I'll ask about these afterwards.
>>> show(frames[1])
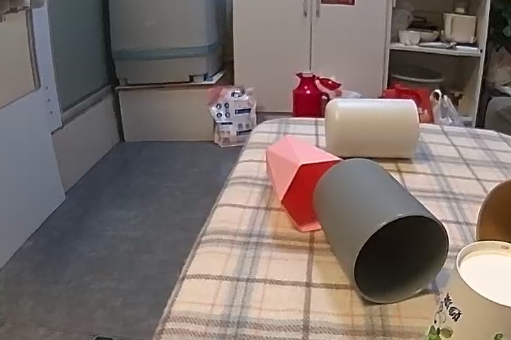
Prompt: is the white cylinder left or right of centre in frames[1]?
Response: right

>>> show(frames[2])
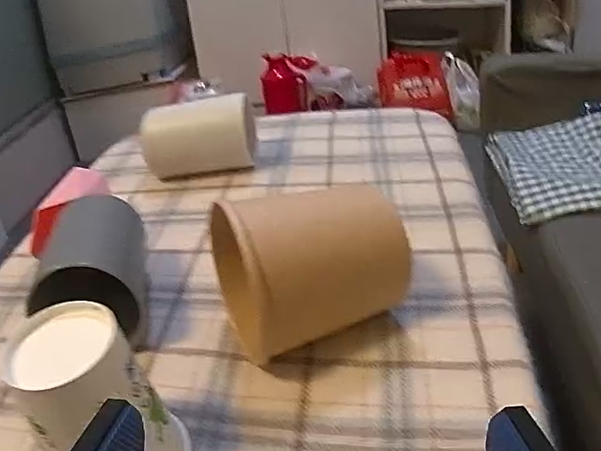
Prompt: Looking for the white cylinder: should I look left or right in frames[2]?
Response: left

